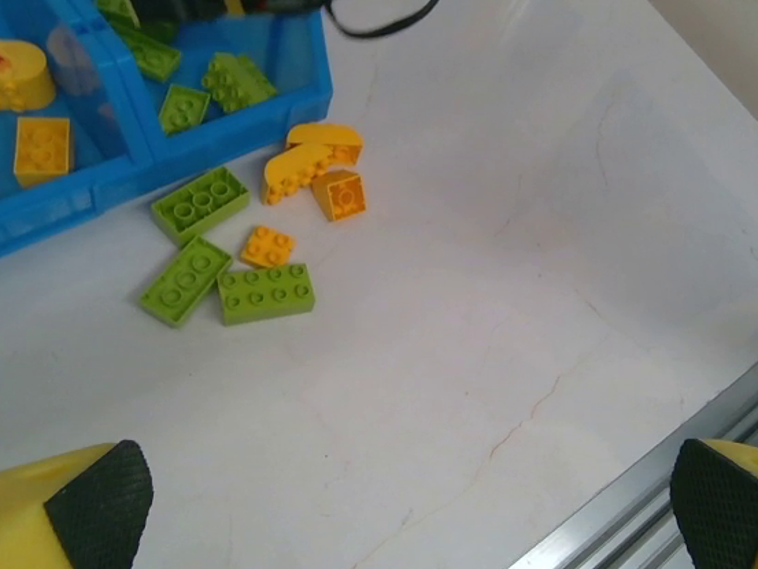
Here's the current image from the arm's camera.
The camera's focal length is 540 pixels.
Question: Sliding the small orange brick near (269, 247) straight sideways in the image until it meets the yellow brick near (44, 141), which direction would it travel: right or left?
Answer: left

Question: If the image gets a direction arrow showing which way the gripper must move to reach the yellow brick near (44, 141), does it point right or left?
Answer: left

